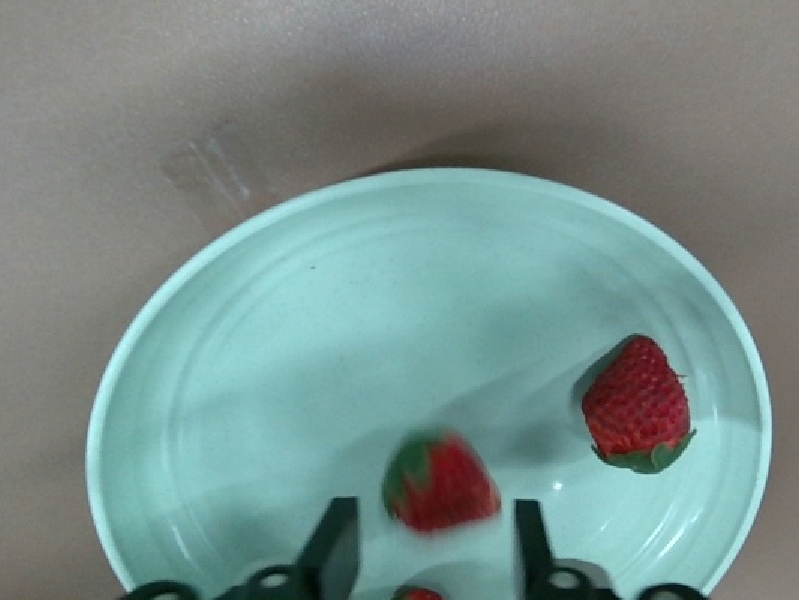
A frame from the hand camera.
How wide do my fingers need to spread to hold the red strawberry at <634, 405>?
About 0.033 m.

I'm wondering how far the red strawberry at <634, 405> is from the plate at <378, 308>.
About 0.080 m.

